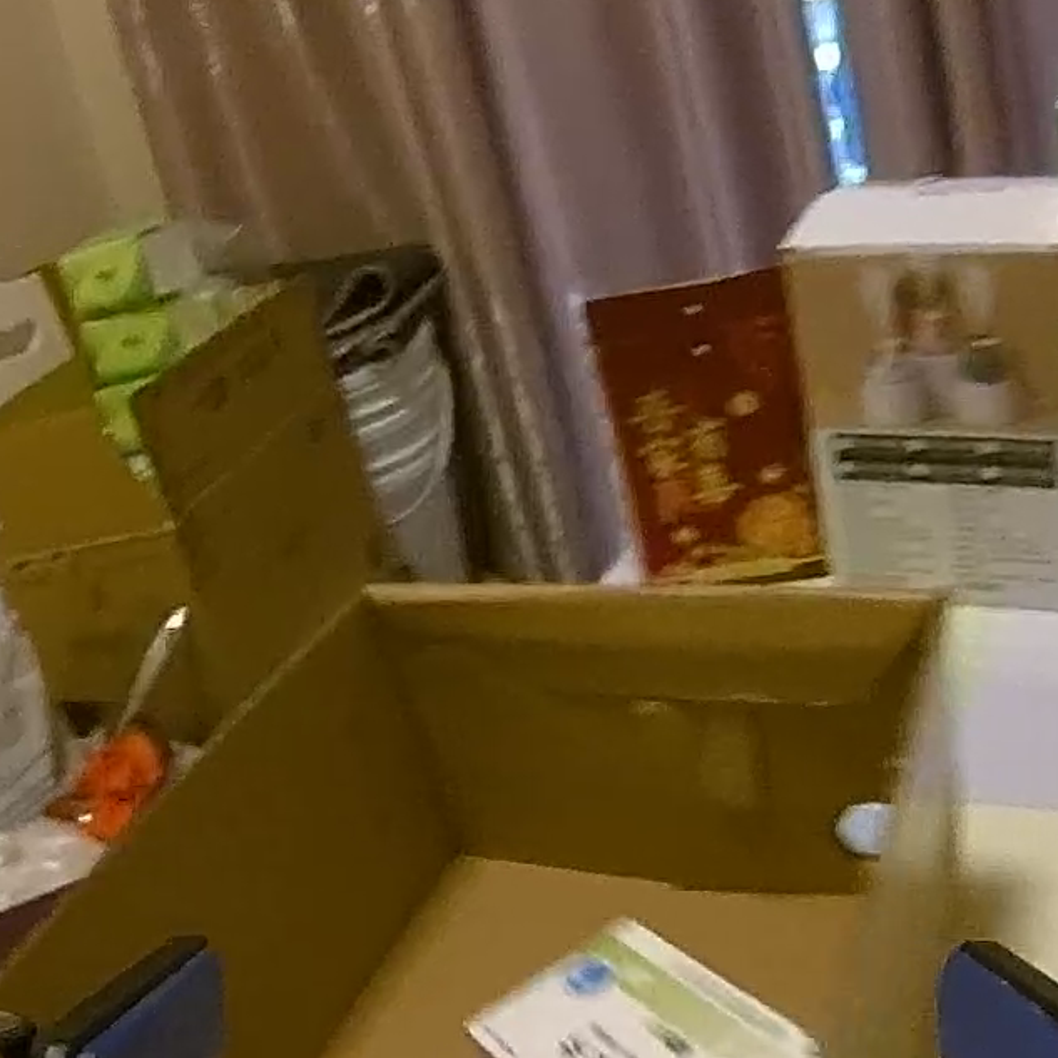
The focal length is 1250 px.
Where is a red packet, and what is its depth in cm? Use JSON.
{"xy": [692, 363], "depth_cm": 55.9}
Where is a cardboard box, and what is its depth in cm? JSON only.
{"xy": [470, 779], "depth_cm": 46.9}
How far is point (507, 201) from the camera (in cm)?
152.7
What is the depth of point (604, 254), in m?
1.550
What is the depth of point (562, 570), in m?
1.775
